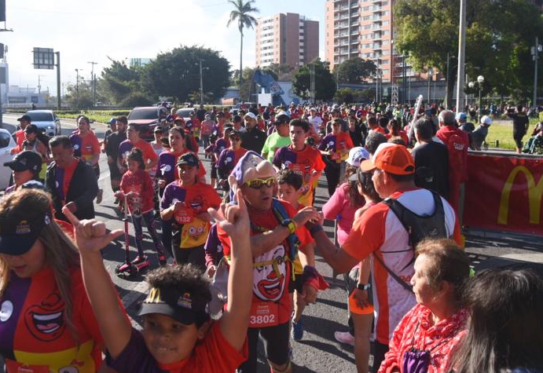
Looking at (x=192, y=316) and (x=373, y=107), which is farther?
(x=373, y=107)

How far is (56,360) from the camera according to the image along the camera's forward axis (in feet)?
7.69

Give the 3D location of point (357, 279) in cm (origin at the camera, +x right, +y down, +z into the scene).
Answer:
(63, 67, 402)

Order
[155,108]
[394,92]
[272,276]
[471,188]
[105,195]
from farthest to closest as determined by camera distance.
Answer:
[394,92]
[155,108]
[105,195]
[471,188]
[272,276]

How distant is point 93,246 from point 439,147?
5970 millimetres

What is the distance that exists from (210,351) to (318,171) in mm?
5507

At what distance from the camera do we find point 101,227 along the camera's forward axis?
205 centimetres

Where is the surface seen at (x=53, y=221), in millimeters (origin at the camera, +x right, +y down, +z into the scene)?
(-997, 161, 2465)

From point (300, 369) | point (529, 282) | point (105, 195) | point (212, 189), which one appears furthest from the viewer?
point (105, 195)

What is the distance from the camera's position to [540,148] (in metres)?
16.3

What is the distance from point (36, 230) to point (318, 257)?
5809mm

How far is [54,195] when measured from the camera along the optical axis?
6090mm

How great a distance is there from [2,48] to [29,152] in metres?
35.2

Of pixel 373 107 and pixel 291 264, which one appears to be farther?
pixel 373 107

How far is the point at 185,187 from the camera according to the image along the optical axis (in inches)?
216

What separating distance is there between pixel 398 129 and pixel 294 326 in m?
6.00

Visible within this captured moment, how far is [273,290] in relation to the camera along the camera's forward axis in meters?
3.46

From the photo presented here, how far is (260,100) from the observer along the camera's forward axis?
40710 mm

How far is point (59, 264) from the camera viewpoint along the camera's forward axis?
2367 mm

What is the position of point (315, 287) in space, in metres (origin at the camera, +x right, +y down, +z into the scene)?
(0.28, 0.64, 3.52)

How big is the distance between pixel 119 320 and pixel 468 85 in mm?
66899

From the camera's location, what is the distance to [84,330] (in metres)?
2.35

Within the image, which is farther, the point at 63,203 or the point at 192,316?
the point at 63,203
